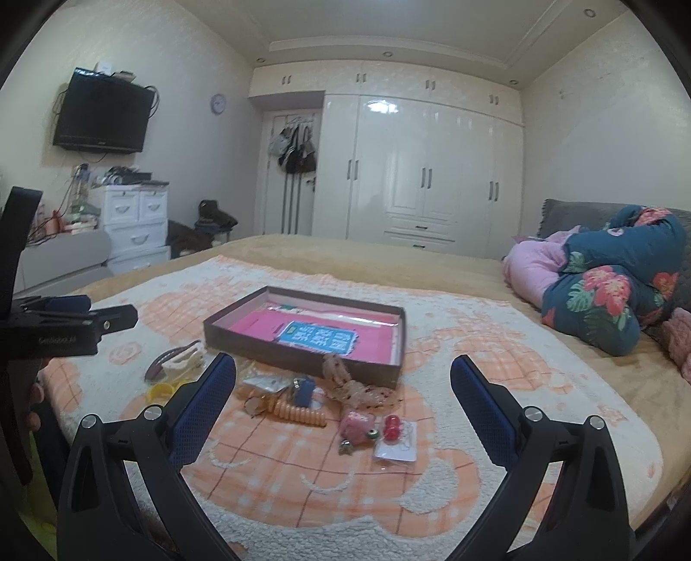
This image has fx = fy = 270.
nearer of the spot at pixel (296, 309) and the spot at pixel (353, 101)	The spot at pixel (296, 309)
viewer distance to the spot at pixel (185, 223)	2.14 metres
distance camera to the spot at pixel (474, 212)	2.59 metres
z offset the spot at pixel (507, 286) from the spot at pixel (306, 299)	0.45 metres
the spot at pixel (286, 128) range from camera	3.13 metres
Euclidean the spot at pixel (306, 299)–the spot at pixel (507, 286)	0.92 metres
estimated 3D distance, the spot at pixel (353, 101) to the spot at pixel (286, 128)	1.12 metres
